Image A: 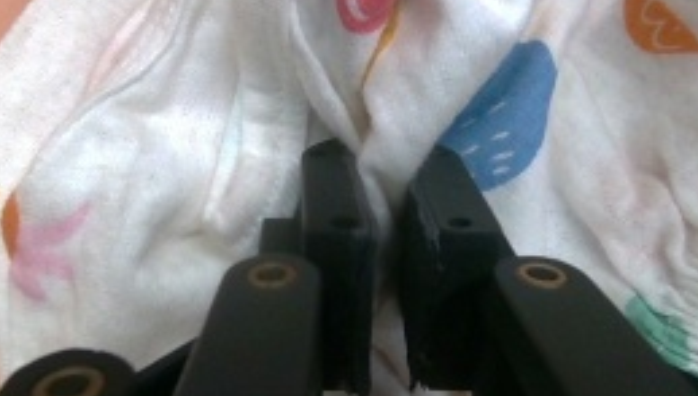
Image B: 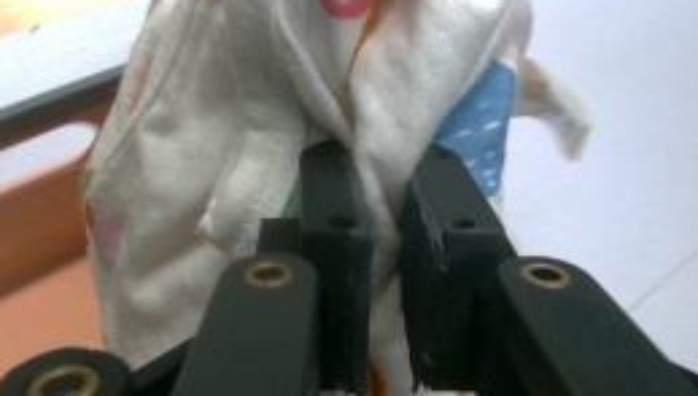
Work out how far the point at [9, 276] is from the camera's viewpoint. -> 9.3 inches
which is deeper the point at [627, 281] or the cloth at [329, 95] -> the point at [627, 281]
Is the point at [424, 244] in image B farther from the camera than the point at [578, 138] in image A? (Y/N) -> N
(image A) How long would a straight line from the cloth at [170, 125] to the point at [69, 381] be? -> 2.2 inches
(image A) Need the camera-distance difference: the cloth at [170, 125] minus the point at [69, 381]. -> 1.7 inches
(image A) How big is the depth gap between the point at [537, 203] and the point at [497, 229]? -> 1.1 inches
